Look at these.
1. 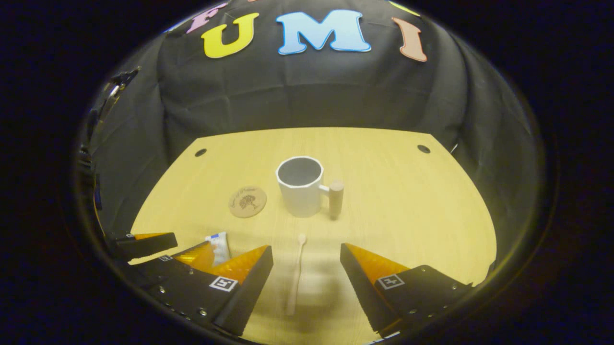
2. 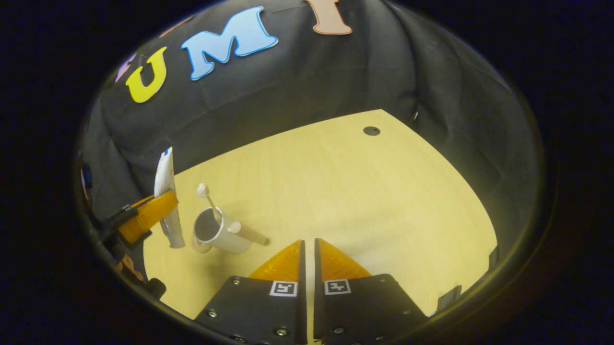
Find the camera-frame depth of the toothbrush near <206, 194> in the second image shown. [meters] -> Somewhere near 0.176 m.
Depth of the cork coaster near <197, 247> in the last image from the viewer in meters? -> Its depth is about 0.314 m.
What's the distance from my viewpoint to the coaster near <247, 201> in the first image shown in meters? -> Maybe 0.320 m.
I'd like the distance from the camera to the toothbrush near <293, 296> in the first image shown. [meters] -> The depth is 0.187 m.
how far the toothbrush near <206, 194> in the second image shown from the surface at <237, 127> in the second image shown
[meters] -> Around 0.474 m.
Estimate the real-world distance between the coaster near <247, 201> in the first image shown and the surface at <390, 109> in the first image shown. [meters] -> Straight line: 0.664 m.
